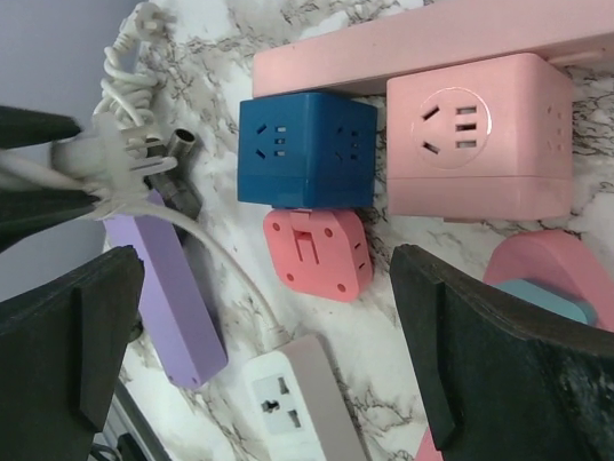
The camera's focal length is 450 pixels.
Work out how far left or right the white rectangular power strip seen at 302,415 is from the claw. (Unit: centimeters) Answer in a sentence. The lateral offset of the white rectangular power strip seen at 302,415 from the gripper fingertips is 1.7 cm to the right.
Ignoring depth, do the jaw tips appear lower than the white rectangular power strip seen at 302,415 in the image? No.
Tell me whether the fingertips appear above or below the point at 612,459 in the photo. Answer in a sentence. In the photo, the fingertips are above the point at 612,459.
